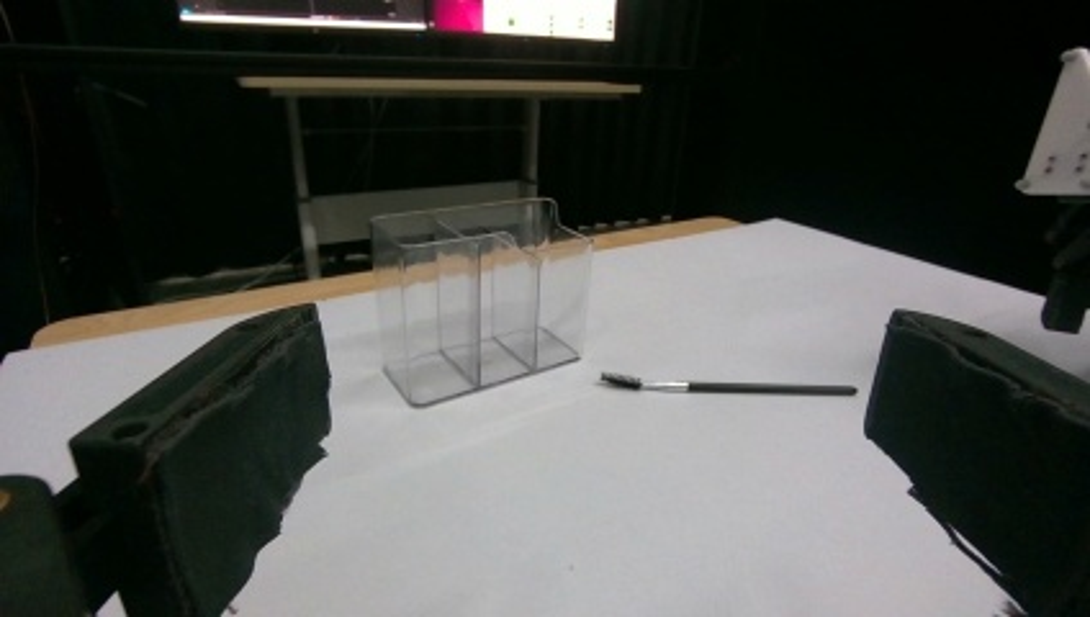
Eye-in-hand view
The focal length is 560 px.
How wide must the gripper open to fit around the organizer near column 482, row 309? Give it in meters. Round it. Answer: 0.13 m, roughly.
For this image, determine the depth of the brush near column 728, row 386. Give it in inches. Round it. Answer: The camera is 14 in from the brush near column 728, row 386.
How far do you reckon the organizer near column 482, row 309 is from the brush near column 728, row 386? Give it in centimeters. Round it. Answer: Around 17 cm, point to point.
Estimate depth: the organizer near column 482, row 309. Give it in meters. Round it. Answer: Roughly 0.33 m.
